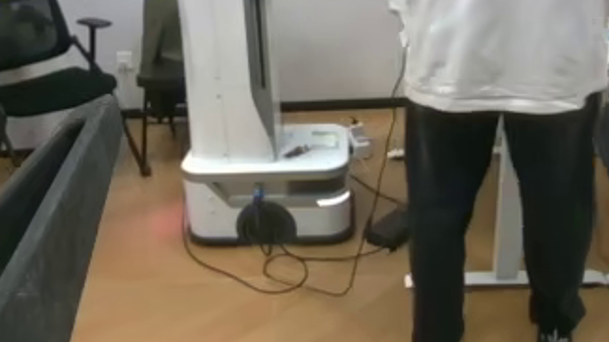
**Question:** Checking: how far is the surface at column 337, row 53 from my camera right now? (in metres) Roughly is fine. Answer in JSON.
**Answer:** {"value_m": 3.3}

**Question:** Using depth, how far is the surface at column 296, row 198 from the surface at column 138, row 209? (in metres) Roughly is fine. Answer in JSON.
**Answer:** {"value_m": 0.7}

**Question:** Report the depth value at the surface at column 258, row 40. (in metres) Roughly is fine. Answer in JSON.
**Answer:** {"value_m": 1.9}

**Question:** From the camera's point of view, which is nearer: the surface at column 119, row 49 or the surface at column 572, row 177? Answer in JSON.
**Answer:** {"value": "surface at column 572, row 177"}

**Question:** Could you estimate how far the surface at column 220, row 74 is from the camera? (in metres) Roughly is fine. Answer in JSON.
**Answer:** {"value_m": 1.9}

